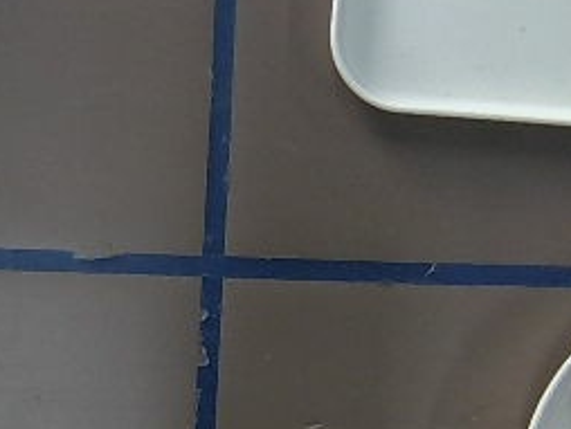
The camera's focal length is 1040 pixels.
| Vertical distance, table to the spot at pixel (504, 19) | 0 millimeters |
